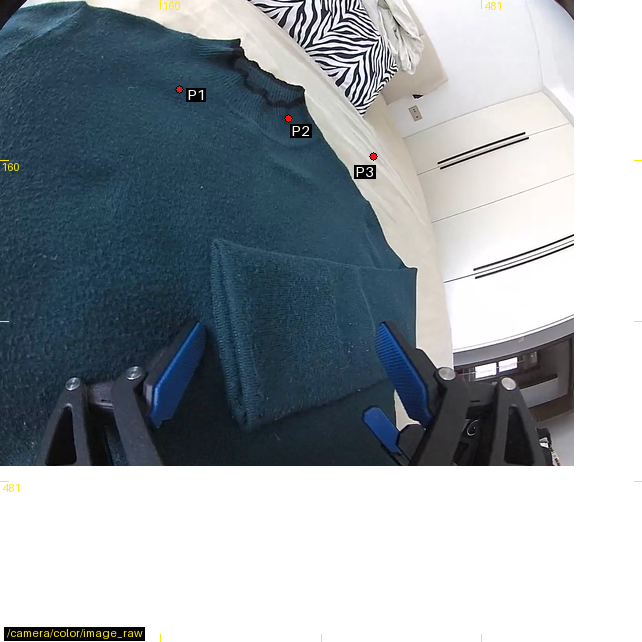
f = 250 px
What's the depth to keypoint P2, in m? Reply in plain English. Close to 0.255 meters.
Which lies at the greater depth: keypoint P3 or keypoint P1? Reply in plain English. Keypoint P3 is deeper.
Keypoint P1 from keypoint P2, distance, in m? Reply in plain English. ~0.132 meters
